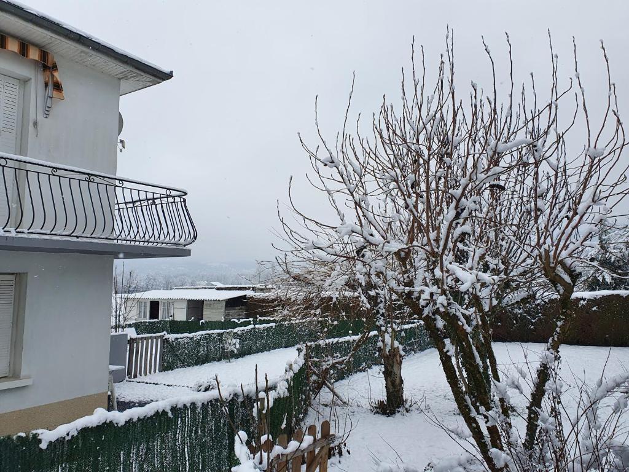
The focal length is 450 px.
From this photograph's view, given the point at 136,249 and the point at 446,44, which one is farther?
the point at 136,249

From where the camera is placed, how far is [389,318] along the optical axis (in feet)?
26.9

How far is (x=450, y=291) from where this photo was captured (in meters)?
4.41

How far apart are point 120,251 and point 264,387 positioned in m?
3.11

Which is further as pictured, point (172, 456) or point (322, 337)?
point (322, 337)

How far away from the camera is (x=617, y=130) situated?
11.7ft

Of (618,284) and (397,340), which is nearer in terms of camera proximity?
(397,340)

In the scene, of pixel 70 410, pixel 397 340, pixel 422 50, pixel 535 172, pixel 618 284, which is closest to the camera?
pixel 535 172

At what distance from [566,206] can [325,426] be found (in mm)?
3334

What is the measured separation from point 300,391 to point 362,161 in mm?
4175

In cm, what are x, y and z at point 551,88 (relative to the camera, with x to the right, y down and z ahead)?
(214, -133, 404)

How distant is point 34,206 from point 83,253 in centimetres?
101

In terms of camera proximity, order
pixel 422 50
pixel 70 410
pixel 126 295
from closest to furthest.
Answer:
pixel 422 50, pixel 70 410, pixel 126 295

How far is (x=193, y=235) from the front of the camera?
812 centimetres

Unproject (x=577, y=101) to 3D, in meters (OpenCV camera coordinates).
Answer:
(2.34, -1.20, 4.00)

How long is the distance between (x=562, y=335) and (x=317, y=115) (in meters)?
3.17

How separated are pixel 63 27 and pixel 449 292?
6676mm

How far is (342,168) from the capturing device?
180 inches

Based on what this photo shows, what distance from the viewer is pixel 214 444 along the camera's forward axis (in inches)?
202

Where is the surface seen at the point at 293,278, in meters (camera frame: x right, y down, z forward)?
(-0.49, 0.98, 10.30)

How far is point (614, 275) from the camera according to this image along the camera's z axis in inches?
159

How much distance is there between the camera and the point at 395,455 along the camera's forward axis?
6535 mm

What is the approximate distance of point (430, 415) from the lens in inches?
340
